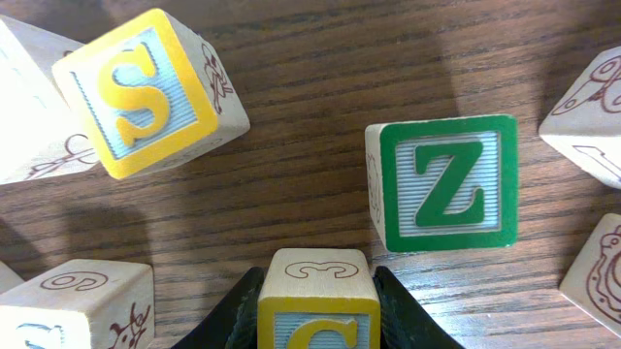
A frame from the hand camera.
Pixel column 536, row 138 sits 0.095 m from the camera.
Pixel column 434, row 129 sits 0.067 m from the camera.
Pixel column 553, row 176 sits 0.096 m from the camera.
